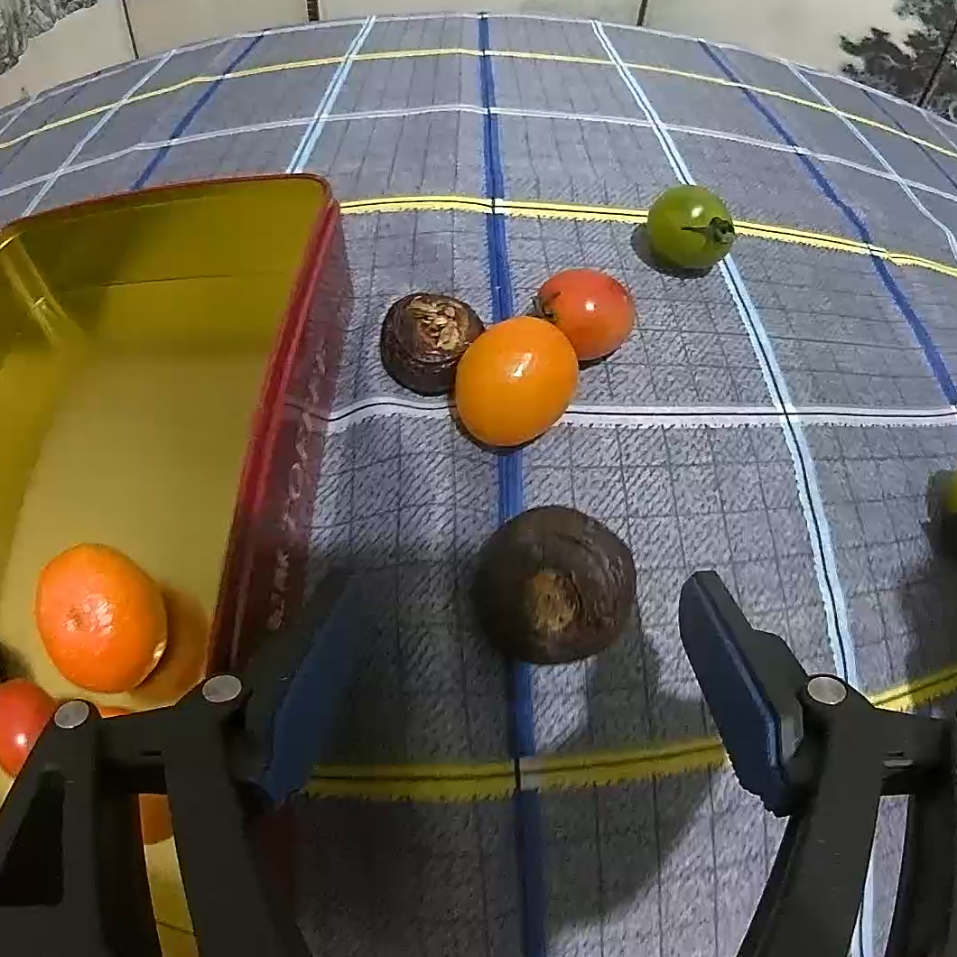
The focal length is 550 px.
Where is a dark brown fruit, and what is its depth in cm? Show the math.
Position in the image: (552, 591)
Edges: (473, 584), (635, 584)
Span in the image = 635 - 473 = 162 px
True span ≈ 4.0 cm
Distance = focal length · true span / span in the image = 550 · 4.0 / 162 = 13.6 cm
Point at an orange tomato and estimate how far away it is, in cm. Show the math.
Position in the image: (517, 371)
Edges: (461, 419), (569, 342)
Span in the image = √((569 - 461)² + (419 - 342)²) = 133 px
True span ≈ 3.9 cm
Distance = focal length · true span / span in the image = 550 · 3.9 / 133 = 16.1 cm
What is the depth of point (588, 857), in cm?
11.2
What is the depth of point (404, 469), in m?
0.161
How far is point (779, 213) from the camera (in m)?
0.263
